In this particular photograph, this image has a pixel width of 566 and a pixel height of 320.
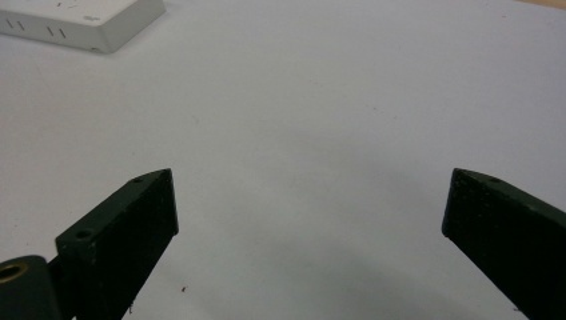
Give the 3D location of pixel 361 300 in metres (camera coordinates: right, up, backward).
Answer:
(0.032, -0.058, -0.119)

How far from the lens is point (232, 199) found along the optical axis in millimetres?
151

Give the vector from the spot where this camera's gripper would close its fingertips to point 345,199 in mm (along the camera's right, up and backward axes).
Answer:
(23, -14, -38)

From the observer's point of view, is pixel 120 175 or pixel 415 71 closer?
pixel 120 175

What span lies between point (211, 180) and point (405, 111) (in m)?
0.132

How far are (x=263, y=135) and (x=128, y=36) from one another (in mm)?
169

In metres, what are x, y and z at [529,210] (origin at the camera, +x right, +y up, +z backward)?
(0.056, -0.011, -0.066)

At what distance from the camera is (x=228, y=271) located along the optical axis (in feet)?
0.419

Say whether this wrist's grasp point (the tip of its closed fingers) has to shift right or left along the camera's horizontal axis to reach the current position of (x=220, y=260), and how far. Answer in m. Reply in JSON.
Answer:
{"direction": "left", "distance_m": 0.037}

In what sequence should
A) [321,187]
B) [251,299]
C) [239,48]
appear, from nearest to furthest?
1. [251,299]
2. [321,187]
3. [239,48]

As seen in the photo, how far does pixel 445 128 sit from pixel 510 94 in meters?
0.067

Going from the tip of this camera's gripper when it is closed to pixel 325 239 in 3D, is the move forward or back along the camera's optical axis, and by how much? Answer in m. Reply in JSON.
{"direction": "forward", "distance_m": 0.024}

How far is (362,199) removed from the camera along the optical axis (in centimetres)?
15.0

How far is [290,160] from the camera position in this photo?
0.548 feet

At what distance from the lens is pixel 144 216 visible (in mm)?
73

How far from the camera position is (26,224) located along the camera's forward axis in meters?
0.143

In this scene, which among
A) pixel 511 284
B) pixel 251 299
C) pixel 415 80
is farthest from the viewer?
pixel 415 80

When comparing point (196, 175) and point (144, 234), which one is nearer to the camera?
point (144, 234)

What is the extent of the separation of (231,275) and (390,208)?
83 millimetres

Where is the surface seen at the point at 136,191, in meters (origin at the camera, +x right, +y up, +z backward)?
(-0.037, -0.008, -0.073)

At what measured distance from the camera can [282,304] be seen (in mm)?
119

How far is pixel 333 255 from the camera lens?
5.18 inches

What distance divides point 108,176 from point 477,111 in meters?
0.232

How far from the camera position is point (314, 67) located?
8.87 inches

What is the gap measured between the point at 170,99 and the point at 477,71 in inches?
9.00

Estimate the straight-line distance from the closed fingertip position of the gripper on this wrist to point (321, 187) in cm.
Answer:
4.5

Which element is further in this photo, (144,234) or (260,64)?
(260,64)
